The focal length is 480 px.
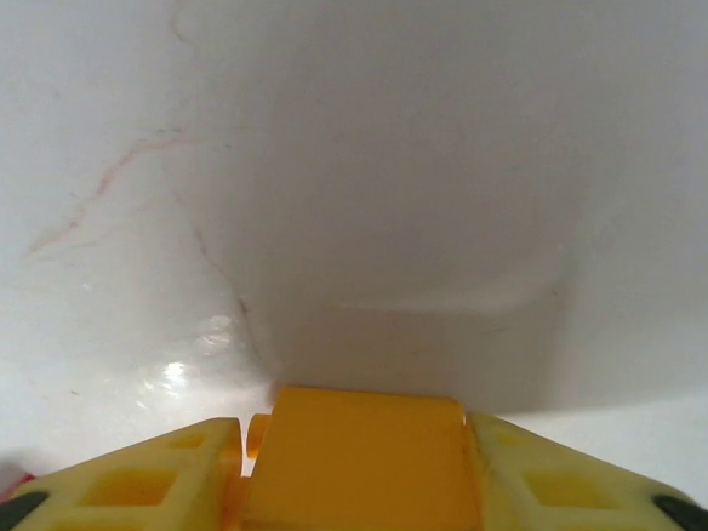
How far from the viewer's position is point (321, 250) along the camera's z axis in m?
0.087

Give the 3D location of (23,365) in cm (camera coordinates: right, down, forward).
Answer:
(-7.7, 2.3, 10.8)

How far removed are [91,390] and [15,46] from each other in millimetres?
74

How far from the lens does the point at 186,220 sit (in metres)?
0.087

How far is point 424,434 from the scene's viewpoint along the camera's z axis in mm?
91

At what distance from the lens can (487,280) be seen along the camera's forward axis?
0.285ft

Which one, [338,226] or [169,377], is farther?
[169,377]

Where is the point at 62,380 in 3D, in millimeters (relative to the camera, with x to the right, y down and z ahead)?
(-68, 27, 109)

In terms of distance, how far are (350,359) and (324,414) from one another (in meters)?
0.012

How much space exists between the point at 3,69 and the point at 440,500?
10.3 centimetres

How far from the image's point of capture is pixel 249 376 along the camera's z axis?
0.102 m

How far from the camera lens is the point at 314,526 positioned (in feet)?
0.242

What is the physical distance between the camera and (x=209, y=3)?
0.071m

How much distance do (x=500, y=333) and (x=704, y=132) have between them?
4.5 cm

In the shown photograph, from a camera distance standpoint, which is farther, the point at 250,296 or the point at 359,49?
the point at 250,296

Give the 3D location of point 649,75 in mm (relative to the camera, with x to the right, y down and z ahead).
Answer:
(43, -28, 70)

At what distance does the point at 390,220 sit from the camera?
0.274 feet

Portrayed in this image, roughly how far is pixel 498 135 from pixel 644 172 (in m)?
0.024

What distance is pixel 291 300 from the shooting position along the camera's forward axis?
9.3 centimetres

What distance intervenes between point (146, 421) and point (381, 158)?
0.277 feet

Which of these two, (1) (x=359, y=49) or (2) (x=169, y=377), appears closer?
(1) (x=359, y=49)
